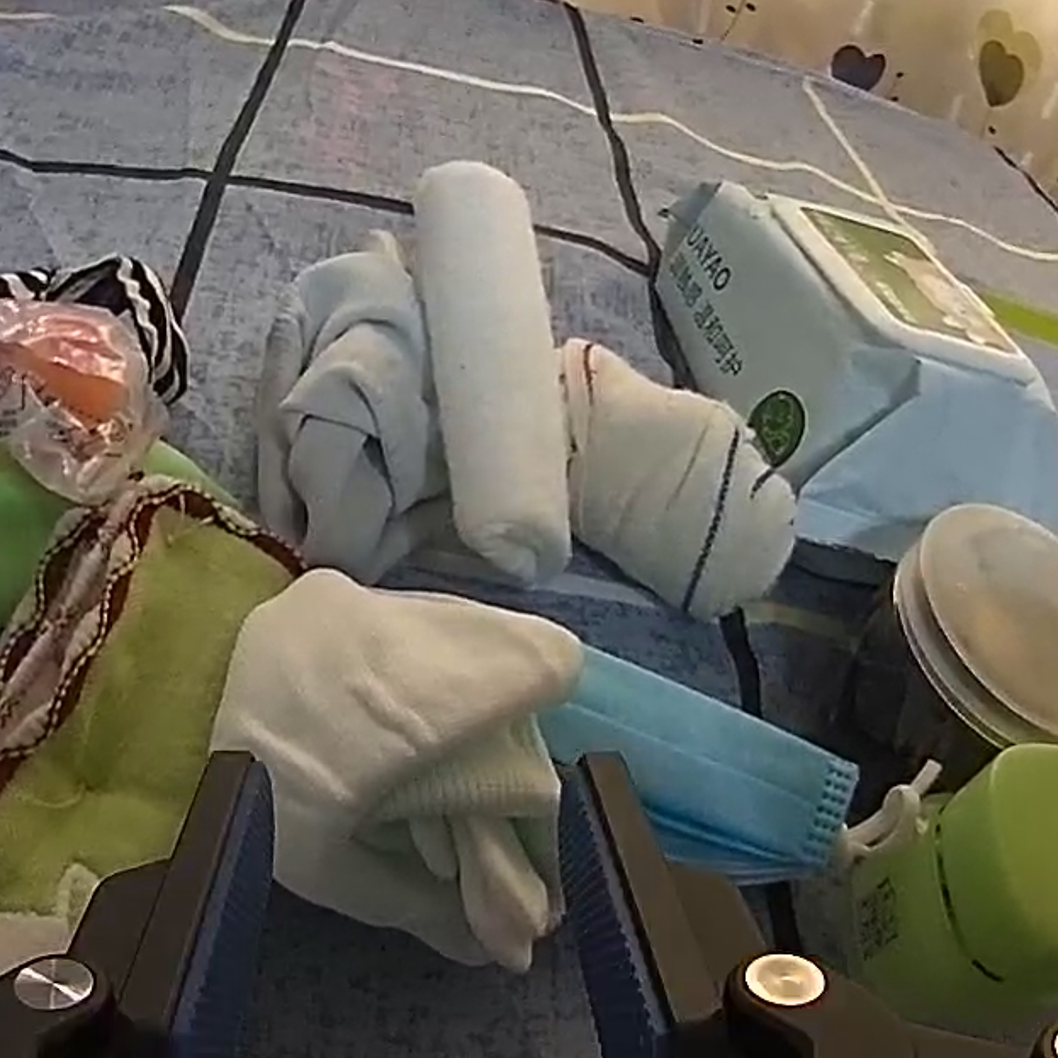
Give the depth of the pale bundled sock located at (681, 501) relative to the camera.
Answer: 24.4 cm
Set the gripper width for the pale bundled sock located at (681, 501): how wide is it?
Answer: 6.7 cm
